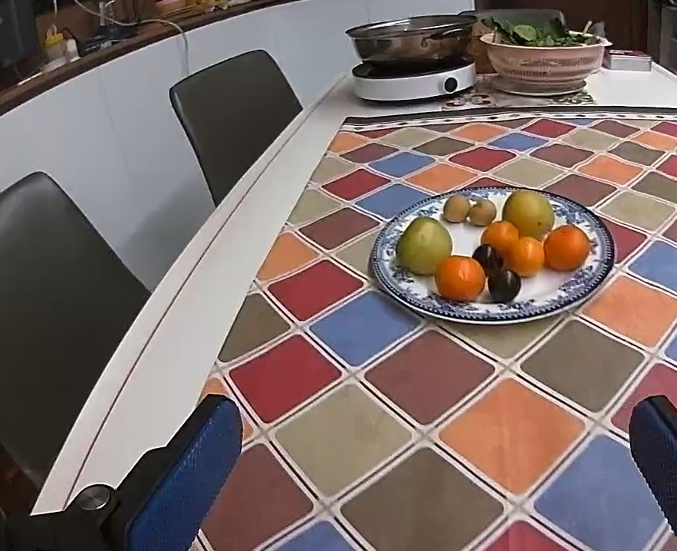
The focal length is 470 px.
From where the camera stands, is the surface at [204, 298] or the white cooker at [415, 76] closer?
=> surface at [204, 298]
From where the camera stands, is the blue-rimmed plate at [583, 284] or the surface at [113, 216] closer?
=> blue-rimmed plate at [583, 284]
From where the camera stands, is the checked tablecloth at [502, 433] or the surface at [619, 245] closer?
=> checked tablecloth at [502, 433]
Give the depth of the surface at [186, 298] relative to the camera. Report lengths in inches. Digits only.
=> 18.1
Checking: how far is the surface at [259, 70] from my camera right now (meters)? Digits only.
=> 1.030
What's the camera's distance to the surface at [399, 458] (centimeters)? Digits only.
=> 26.9
